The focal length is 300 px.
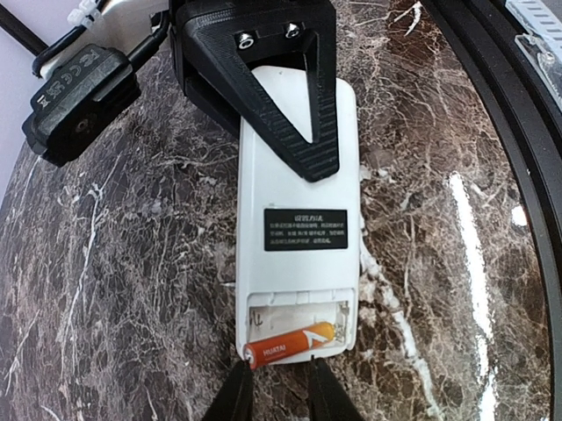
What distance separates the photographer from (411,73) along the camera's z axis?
0.18 m

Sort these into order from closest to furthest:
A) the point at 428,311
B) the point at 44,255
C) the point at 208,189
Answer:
the point at 428,311 → the point at 208,189 → the point at 44,255

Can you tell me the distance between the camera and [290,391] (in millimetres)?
140

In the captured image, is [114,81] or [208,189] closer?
[114,81]

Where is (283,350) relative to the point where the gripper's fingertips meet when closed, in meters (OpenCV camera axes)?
(0.001, 0.001, 0.018)

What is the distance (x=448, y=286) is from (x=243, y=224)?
0.344 feet

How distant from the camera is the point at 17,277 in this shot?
0.957 feet

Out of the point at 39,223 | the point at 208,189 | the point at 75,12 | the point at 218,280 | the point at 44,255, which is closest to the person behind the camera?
the point at 75,12

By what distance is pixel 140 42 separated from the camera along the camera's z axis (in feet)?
0.37

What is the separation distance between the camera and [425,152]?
0.16m

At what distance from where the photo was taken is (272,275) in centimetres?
11.6

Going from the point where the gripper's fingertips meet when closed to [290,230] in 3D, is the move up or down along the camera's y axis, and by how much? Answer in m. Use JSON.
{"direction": "up", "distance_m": 0.047}

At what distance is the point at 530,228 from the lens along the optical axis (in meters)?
0.12

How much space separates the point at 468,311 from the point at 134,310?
212 millimetres

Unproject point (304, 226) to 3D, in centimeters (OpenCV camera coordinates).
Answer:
(1.2, 0.6, 12.0)

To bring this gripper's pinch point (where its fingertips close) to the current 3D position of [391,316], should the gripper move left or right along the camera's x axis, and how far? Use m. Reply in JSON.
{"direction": "right", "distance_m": 0.056}

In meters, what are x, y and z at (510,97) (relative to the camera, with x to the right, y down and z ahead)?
(0.157, -0.075, 0.146)

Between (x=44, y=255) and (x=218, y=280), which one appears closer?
(x=218, y=280)

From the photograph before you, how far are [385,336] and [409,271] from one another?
0.04m

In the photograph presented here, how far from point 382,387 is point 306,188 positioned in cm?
10.4

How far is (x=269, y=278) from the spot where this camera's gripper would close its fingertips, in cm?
3.7

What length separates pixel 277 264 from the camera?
0.12 m

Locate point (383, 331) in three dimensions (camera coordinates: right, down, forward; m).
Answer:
(0.054, 0.060, 0.135)

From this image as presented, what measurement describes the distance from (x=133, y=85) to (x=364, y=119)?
138 mm

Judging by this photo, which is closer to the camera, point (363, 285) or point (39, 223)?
point (363, 285)

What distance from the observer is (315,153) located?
0.386ft

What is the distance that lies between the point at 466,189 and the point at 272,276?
0.380ft
